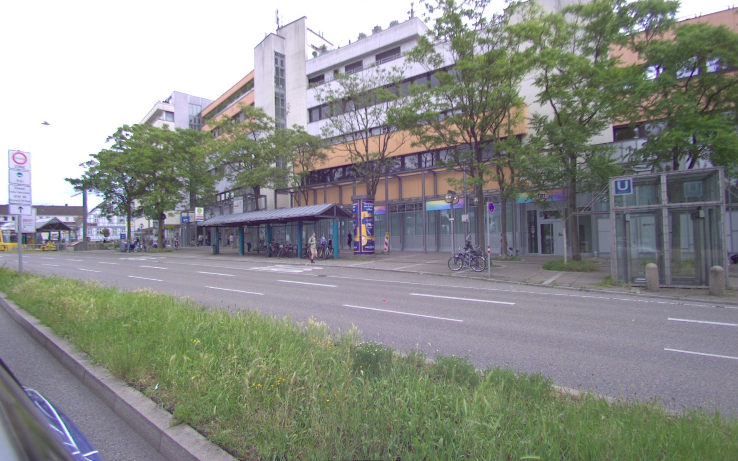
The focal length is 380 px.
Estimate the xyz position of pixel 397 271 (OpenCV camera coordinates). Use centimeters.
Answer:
(167, 204, 1887)

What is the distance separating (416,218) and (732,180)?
22354 mm

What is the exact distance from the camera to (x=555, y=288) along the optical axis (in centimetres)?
1278

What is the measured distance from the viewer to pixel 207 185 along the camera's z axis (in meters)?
35.6

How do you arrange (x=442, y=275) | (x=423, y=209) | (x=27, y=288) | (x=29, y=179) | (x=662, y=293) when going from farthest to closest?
1. (x=423, y=209)
2. (x=442, y=275)
3. (x=29, y=179)
4. (x=662, y=293)
5. (x=27, y=288)

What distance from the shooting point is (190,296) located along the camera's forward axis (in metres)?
10.5

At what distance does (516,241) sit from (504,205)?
3.26m

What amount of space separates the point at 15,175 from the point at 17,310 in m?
7.10

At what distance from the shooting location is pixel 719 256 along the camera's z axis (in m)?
11.6

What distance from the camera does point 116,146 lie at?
124 feet

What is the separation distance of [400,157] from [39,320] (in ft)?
98.9

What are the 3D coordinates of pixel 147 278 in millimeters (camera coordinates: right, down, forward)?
(-8824, 1968, 15663)

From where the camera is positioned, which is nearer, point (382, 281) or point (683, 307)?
point (683, 307)

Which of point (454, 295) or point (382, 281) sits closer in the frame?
point (454, 295)

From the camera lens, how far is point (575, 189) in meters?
21.4

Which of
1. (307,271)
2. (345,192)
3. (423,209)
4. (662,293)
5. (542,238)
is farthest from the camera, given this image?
(345,192)

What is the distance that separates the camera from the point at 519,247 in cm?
2801

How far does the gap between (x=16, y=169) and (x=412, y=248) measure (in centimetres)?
2610

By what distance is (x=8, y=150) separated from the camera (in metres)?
12.0

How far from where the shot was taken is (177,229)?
6057 centimetres

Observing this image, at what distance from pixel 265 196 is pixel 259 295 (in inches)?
1420

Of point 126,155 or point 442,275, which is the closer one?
point 442,275

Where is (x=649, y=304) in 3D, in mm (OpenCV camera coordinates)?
(7185, 1832, 9628)
